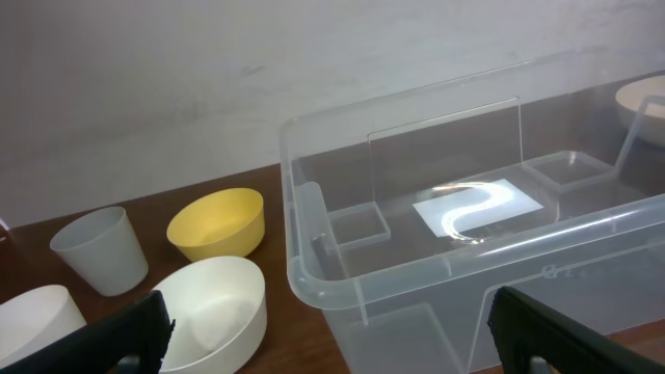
<question>Using depth, how far is the spot at pixel (x=186, y=309) from the spot at pixel (x=241, y=277), in cm?</question>
<answer>6.2 cm</answer>
<question>Camera-to-spot at pixel (x=62, y=108) range, in cm?</question>
<answer>55.8 cm</answer>
<question>The spot at pixel (x=191, y=312) — depth, in cm?</question>
<answer>33.2 cm</answer>
<question>I'd like to know the distance between the spot at pixel (x=0, y=154) and the spot at pixel (x=280, y=235). Use cm.</question>
<answer>54.6 cm</answer>
<question>Which is closest to the camera between the spot at pixel (x=186, y=309) and the spot at pixel (x=111, y=36)?</question>
<answer>The spot at pixel (x=186, y=309)</answer>
